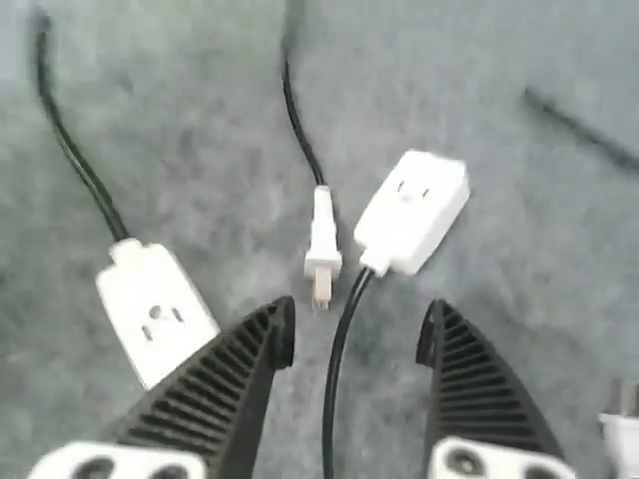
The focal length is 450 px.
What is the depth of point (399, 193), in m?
0.187
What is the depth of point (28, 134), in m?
0.193
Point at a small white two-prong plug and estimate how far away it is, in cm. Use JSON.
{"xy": [322, 261], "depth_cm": 17.7}
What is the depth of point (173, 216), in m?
0.191
